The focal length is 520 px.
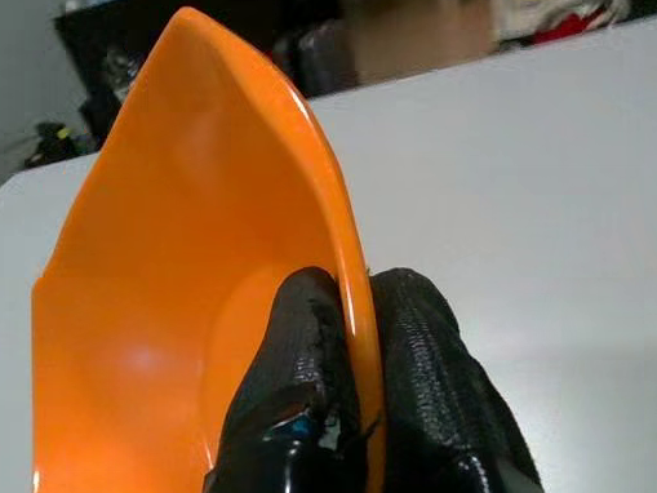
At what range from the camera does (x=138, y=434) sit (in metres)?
0.193

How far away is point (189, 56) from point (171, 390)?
0.126 m

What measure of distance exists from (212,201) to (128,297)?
0.063 meters

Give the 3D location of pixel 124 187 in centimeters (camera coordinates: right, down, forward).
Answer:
(-6.8, -1.9, 17.3)

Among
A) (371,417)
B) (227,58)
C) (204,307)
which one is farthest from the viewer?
(204,307)

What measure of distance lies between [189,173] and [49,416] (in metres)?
0.109

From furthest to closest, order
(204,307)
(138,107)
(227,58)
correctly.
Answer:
(204,307), (138,107), (227,58)

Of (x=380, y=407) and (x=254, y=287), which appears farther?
(x=254, y=287)

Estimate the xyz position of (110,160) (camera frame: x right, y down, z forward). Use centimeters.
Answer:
(-7.0, -2.7, 16.6)

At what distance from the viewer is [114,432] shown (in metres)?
0.193

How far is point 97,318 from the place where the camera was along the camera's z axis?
0.198 metres

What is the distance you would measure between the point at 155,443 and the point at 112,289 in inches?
2.33

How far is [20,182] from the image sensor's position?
827 millimetres

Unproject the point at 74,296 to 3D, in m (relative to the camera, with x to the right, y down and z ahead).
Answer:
(-0.097, 0.019, 0.196)

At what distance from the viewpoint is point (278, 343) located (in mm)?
69

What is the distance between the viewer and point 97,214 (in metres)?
0.182

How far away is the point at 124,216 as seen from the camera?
18.1 centimetres

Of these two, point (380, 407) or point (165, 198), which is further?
point (165, 198)

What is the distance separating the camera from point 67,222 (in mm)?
186

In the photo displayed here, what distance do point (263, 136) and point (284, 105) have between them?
18 millimetres

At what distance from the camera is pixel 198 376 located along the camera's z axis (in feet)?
0.638

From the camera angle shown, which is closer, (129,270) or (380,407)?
(380,407)

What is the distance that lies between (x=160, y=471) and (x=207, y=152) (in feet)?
0.385
